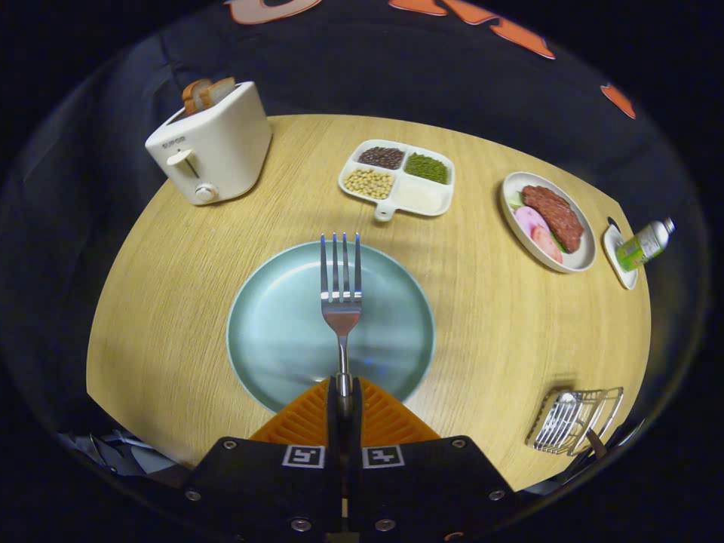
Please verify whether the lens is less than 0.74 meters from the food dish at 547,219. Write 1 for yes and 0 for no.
1

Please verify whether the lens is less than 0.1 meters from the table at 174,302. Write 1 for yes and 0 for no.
0

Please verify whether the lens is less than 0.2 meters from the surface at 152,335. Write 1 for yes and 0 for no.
0

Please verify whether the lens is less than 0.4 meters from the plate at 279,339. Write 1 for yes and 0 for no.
1

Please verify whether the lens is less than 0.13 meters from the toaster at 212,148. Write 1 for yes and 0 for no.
0

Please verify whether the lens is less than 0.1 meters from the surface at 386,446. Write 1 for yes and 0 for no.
1

